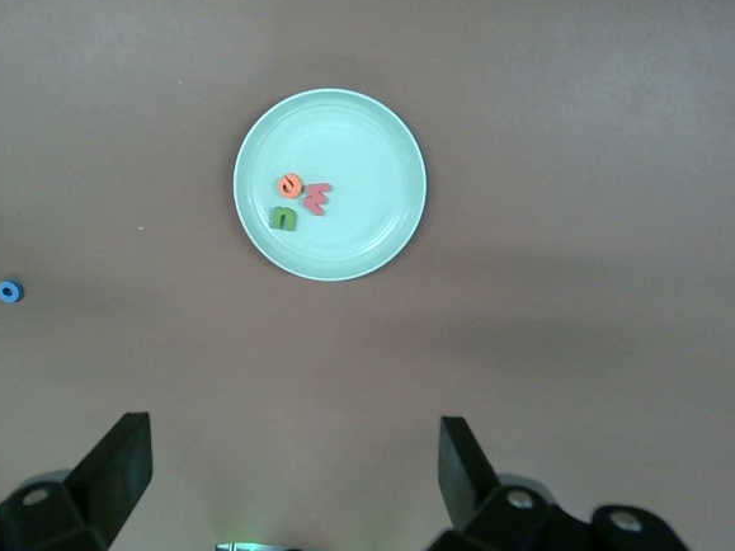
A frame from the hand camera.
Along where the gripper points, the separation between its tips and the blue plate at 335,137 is 0.367 m.
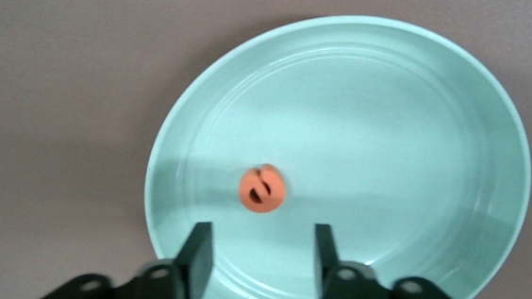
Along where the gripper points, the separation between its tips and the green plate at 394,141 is 0.041 m.
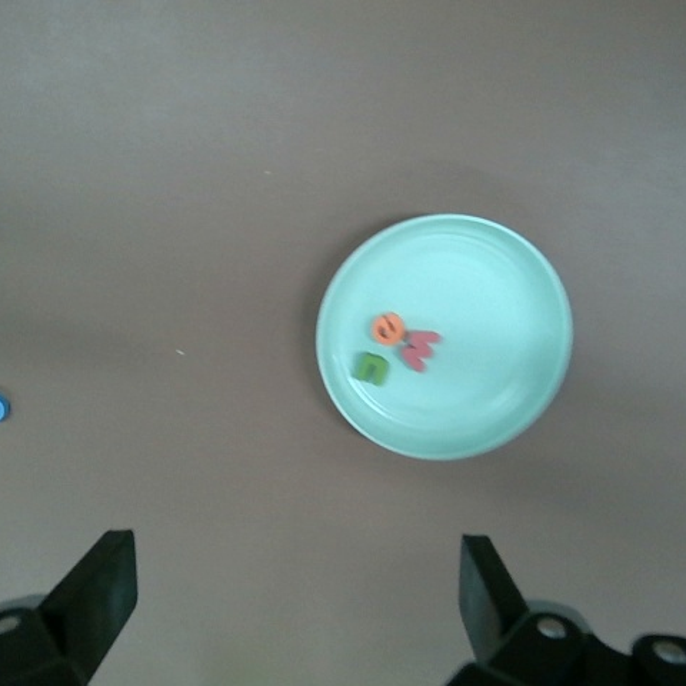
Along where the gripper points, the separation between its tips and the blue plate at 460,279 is 0.287 m.
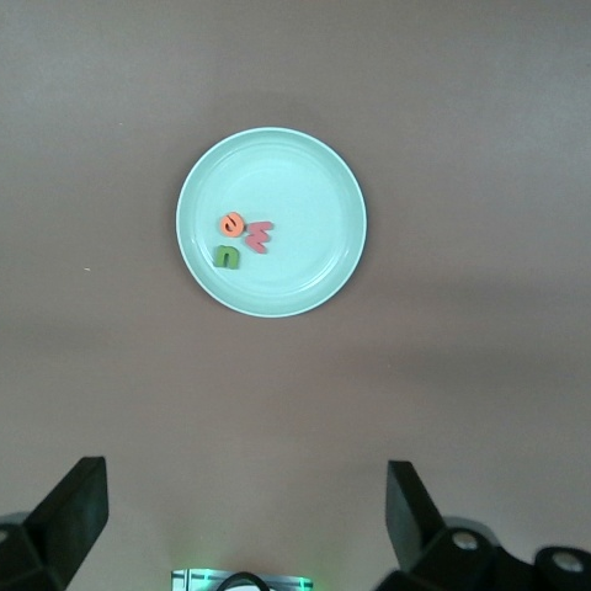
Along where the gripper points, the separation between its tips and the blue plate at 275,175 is 0.357 m.
